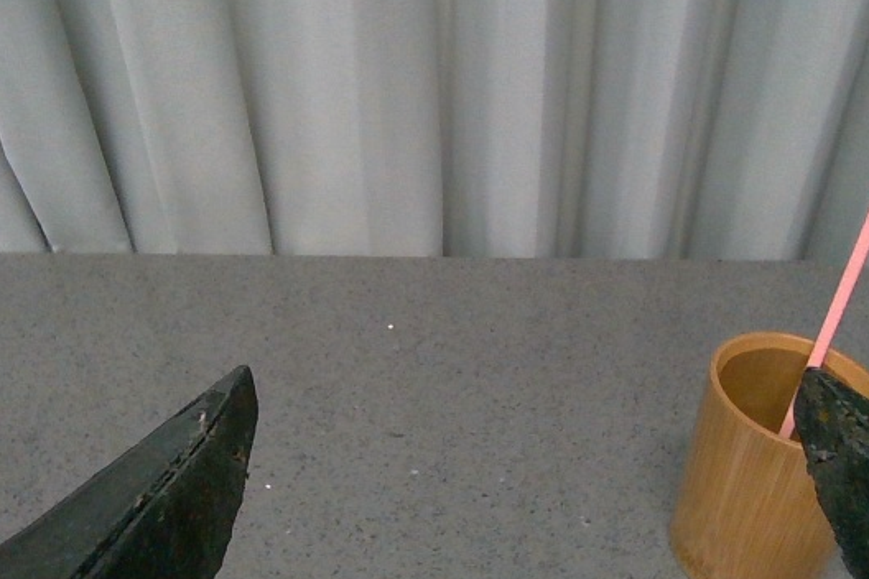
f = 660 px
The pink chopstick at (850, 272) lies ahead of the gripper tips, along the gripper axis, by 19.7 cm.
The bamboo holder at (764, 477) lies ahead of the gripper tips, along the gripper axis, by 12.8 cm.
The TCP must translate sideways to align with the pink chopstick at (850, 272), by 18.6 cm to the right.
The side offset from the fingertips to the bamboo holder at (764, 477) works out to 13.1 cm to the right.
In the gripper's camera frame, the direction toward the bamboo holder at (764, 477) is down.
